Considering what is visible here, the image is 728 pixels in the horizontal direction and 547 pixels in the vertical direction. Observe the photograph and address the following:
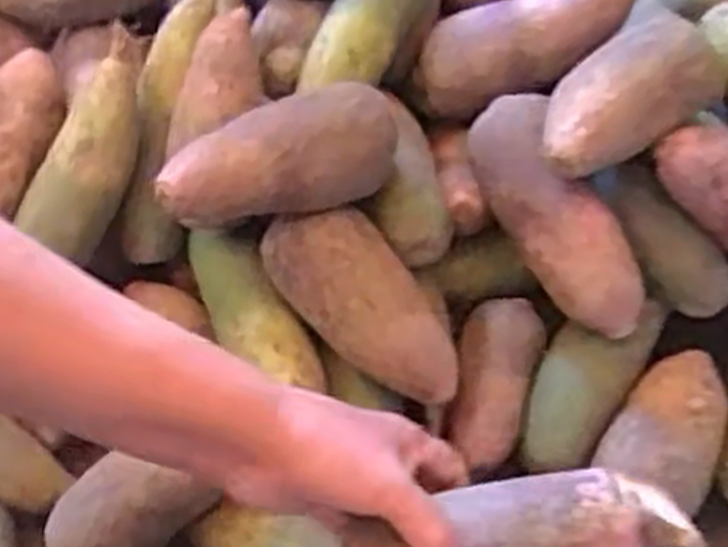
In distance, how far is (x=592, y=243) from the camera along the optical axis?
2.312ft

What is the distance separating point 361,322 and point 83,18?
32.7 cm

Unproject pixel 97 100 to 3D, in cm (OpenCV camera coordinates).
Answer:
(-17.0, -11.0, 68.6)

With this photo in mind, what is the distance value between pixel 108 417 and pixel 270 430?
0.07m

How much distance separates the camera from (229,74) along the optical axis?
0.67 metres

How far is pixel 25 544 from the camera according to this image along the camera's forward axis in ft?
2.27

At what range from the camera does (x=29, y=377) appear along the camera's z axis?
0.41 meters

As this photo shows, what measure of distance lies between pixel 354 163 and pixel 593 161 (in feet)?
0.47

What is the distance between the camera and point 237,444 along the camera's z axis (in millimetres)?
448

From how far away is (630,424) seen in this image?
0.70m

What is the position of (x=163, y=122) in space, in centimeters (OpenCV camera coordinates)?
(-13.7, -10.3, 73.4)

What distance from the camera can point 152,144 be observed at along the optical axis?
0.73 metres

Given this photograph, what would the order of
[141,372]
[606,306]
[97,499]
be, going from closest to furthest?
[141,372] < [97,499] < [606,306]

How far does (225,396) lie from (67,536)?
11.01 inches

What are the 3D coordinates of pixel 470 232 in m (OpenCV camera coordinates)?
(0.072, -0.027, 0.762)

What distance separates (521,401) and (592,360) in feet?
0.17

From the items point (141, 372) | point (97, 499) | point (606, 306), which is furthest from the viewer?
point (606, 306)

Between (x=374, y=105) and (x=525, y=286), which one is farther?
(x=525, y=286)

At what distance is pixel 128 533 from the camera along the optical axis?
64.3cm

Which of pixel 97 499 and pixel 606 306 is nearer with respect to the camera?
pixel 97 499

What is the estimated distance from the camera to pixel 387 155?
0.69 metres

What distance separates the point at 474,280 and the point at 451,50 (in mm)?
163

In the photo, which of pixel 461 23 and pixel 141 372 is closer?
pixel 141 372
